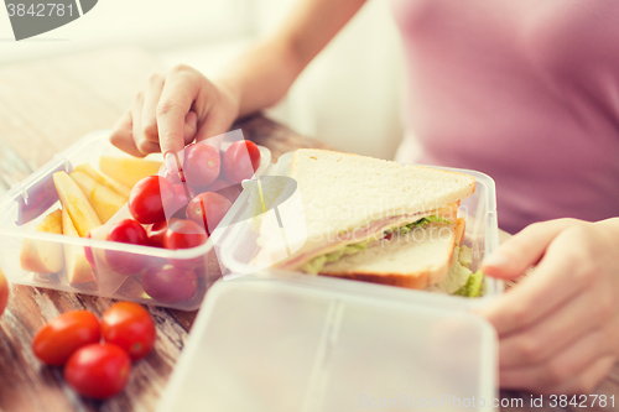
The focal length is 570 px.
**Which is closer to the camera if you compare the cherry tomato at [66, 337] and the white bread slice at [359, 198]?**
the cherry tomato

**Measure longest side of the cherry tomato at [66, 337].**
33 millimeters

